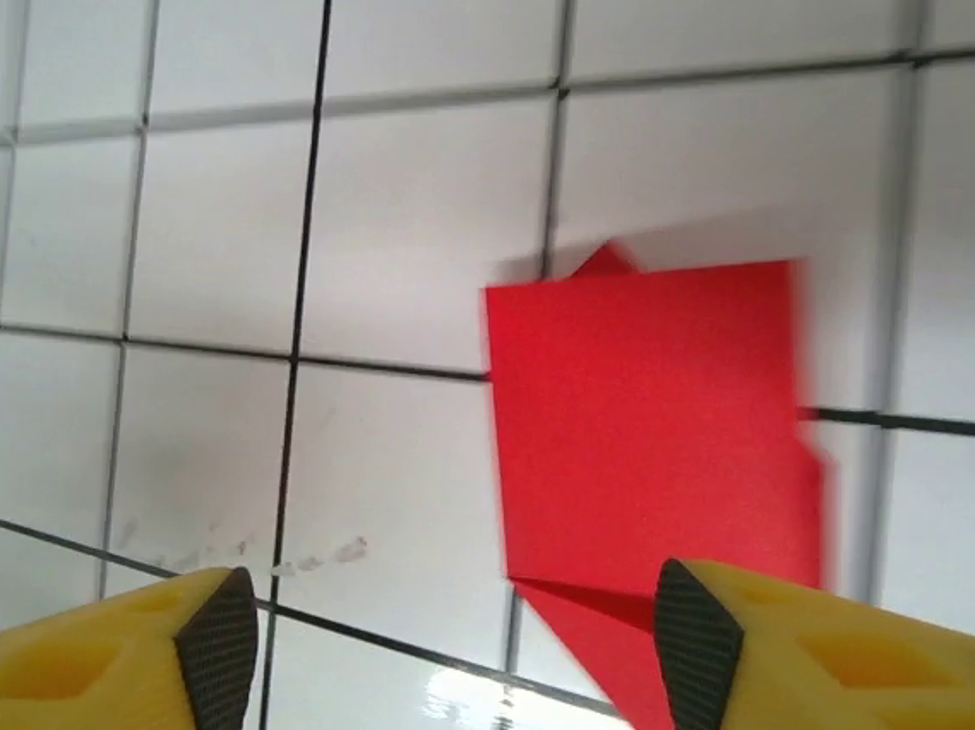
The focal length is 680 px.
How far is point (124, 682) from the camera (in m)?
0.062
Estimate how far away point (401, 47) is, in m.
0.252
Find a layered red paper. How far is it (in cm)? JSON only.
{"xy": [650, 446], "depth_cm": 20.2}
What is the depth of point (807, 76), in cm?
19.4
